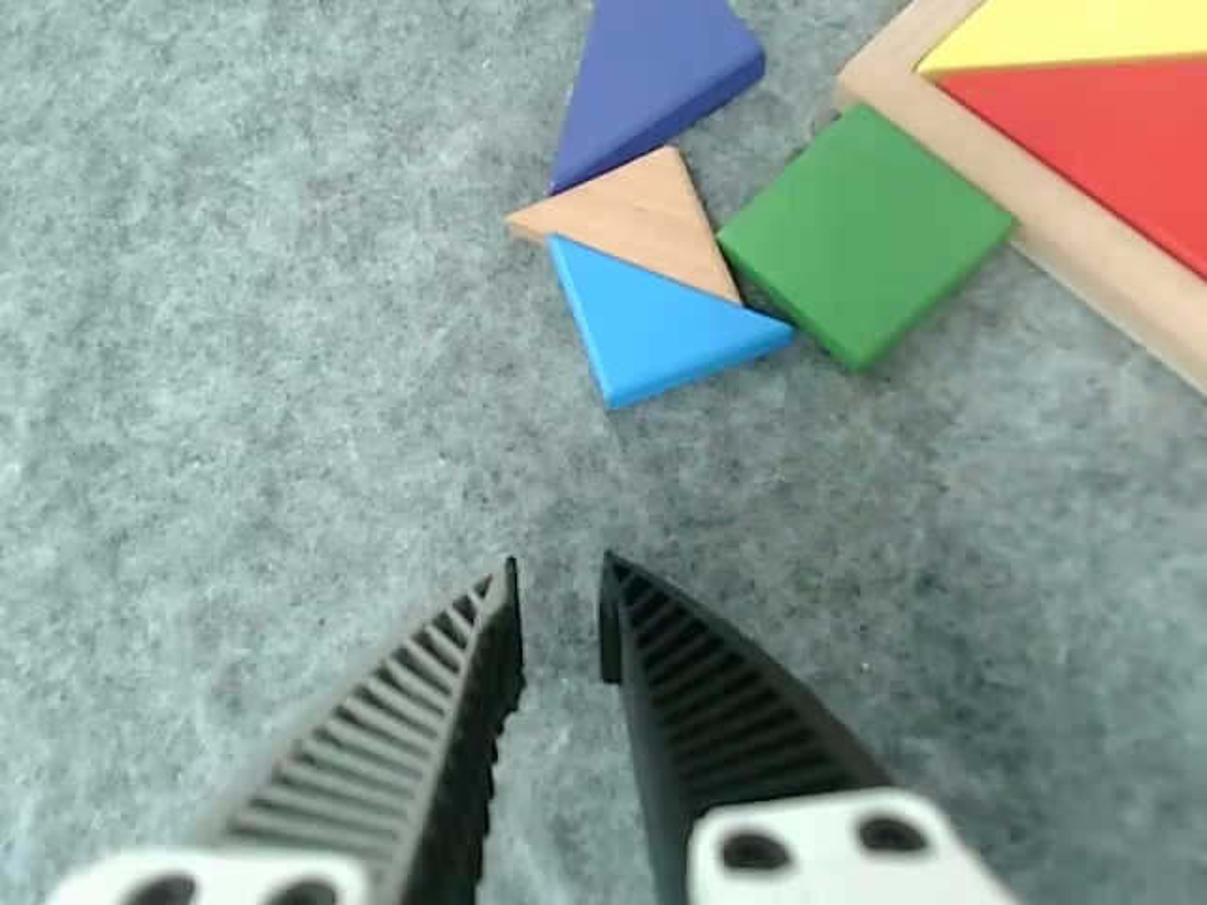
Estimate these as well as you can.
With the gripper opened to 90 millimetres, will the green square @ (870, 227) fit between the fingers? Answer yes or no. yes
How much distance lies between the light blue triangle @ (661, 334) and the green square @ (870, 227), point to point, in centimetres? About 3.9 centimetres.
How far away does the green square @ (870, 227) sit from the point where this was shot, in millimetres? 144 millimetres, roughly.
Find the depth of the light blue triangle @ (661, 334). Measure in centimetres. About 14.7 centimetres.
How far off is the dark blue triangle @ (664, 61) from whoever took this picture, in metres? The dark blue triangle @ (664, 61) sits about 0.160 metres away.
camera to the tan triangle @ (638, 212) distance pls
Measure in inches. It's 6.1 inches away.
